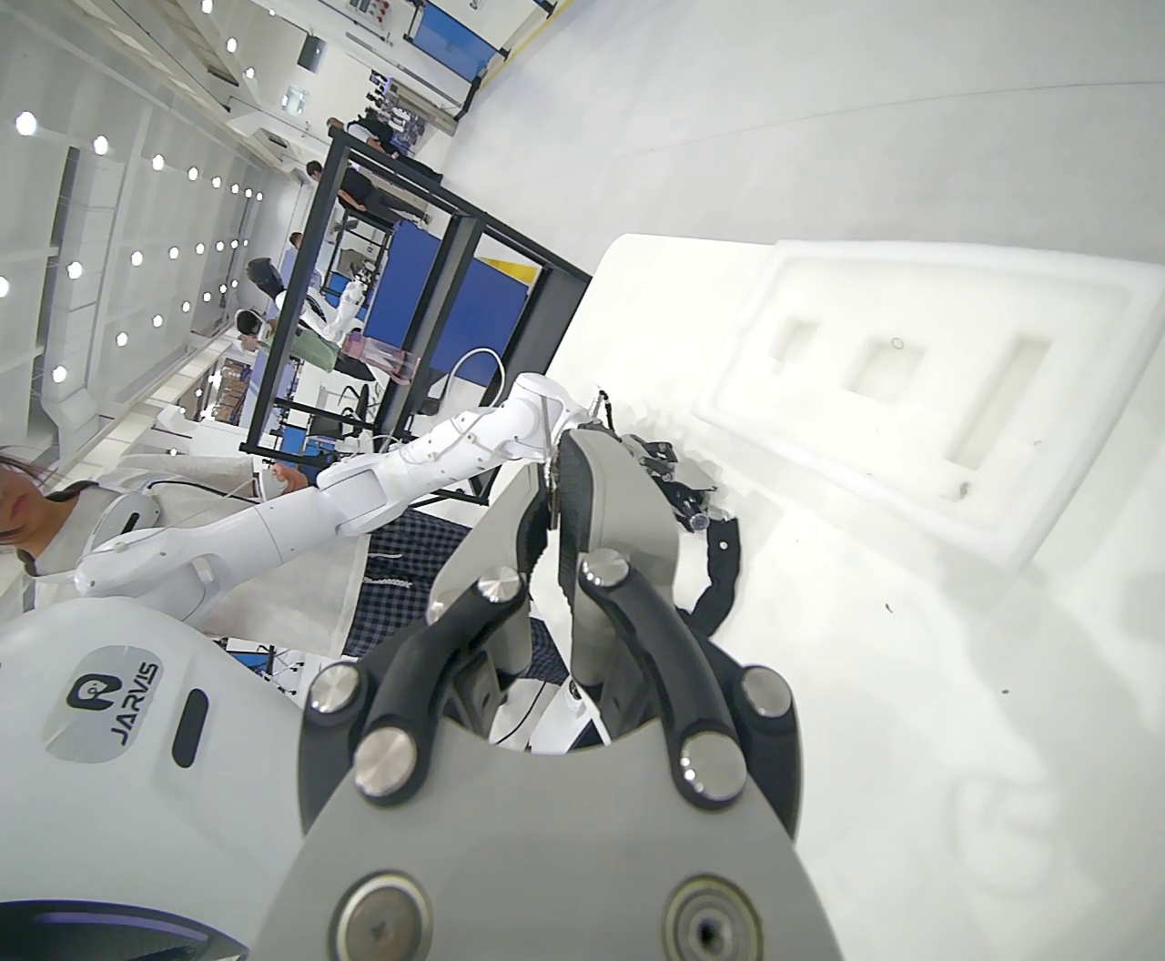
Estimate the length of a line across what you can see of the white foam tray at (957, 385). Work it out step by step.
Physical size ≈ 20.3 cm
Edges: (863, 495), (987, 247)
Apparent size = √((987 - 863)² + (495 - 247)²) = 277 px
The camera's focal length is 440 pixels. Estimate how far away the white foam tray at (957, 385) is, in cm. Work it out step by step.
Depth = focal length × physical size / apparent size = 440 × 20.3 / 277 = 32.2 cm
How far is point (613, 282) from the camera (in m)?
0.761
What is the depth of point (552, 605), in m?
0.672
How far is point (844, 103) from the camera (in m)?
1.142
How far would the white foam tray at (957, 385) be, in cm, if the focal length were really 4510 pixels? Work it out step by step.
Depth = focal length × physical size / apparent size = 4510 × 20.3 / 277 = 330.5 cm
